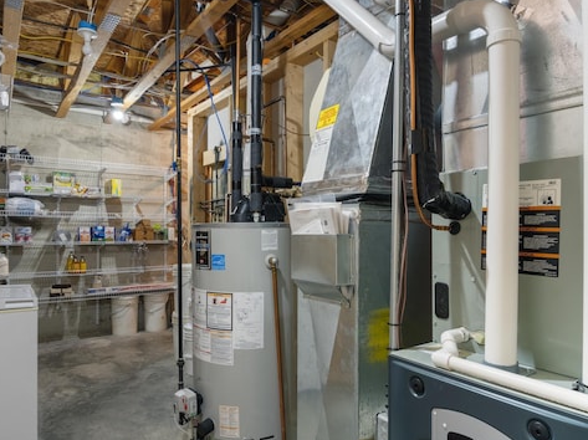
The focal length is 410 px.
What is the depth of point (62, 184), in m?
4.469
